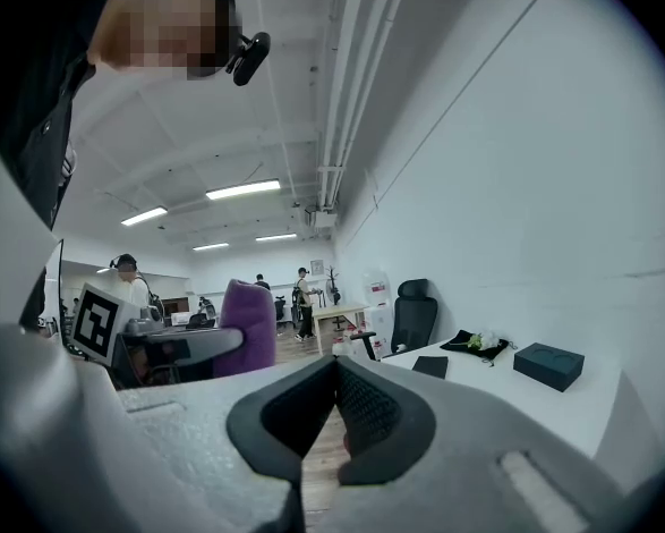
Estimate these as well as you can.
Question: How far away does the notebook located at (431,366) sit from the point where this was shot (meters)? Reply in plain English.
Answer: It's about 0.64 m away.

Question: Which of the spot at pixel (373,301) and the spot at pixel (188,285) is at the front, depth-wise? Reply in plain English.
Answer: The spot at pixel (373,301), by the look of it.

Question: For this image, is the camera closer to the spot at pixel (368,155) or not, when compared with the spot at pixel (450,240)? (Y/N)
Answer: N

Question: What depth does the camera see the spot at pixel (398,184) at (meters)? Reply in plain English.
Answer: The depth is 1.54 m.

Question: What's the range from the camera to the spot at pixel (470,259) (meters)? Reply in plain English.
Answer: Depth: 0.85 m.

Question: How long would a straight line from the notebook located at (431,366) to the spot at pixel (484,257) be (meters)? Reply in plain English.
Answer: They're about 0.65 m apart.

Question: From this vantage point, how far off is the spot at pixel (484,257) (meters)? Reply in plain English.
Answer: Somewhere near 0.76 m.

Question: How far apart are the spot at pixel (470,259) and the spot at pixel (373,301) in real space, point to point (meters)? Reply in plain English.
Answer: Somewhere around 1.36 m.

